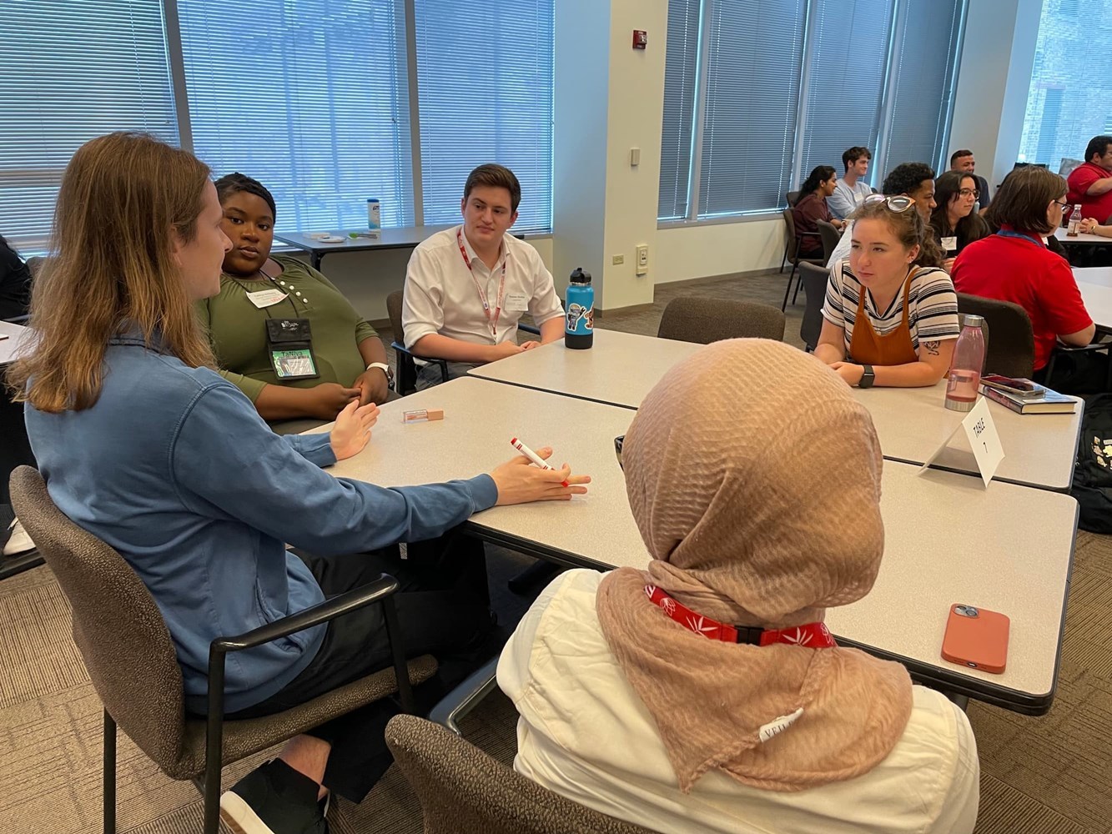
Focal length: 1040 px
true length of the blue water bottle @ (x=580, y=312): 0.22m
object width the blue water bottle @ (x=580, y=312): 0.08m
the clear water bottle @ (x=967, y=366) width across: 0.08m
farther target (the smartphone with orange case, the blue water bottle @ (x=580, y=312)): The blue water bottle
